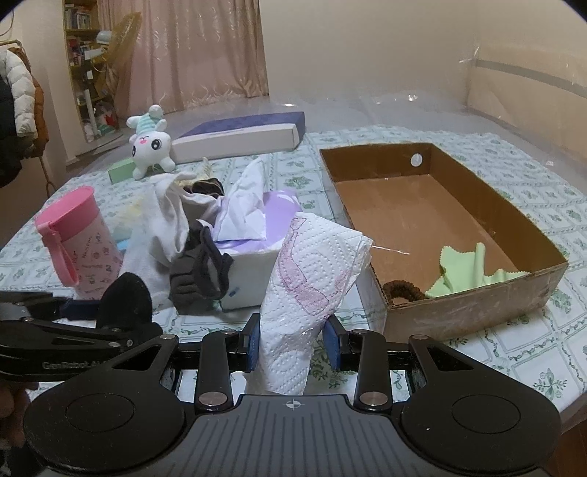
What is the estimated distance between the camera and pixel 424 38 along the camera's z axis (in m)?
1.054

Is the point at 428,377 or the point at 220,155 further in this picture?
the point at 220,155

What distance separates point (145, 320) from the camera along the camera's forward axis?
0.588ft

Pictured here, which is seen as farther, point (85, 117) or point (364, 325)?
point (85, 117)

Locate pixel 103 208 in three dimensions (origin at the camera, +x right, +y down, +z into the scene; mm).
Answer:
(-439, -103, 517)

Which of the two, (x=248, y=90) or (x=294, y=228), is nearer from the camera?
(x=294, y=228)

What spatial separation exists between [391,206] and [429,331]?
0.771 ft

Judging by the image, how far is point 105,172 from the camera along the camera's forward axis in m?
0.739

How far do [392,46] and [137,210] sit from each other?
59.23 inches

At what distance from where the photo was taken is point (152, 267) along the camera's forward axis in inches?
11.84

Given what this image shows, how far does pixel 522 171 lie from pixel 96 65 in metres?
2.323

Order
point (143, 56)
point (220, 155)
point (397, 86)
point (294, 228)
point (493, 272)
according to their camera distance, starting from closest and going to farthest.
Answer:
point (294, 228)
point (493, 272)
point (220, 155)
point (397, 86)
point (143, 56)

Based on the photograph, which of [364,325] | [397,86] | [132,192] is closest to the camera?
[364,325]

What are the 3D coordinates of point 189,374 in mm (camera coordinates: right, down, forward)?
(-91, 106, 211)

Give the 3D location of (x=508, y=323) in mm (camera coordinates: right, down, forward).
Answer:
(214, 70, 204)

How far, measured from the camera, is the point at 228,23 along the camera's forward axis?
4.903 ft

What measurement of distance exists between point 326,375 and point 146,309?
149mm

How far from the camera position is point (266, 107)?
1250 mm

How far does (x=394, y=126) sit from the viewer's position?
29.42 inches

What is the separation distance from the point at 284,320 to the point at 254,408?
0.260ft

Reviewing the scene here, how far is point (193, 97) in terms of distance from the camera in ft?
6.068

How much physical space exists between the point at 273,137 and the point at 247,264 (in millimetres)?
472

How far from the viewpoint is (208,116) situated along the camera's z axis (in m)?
1.340
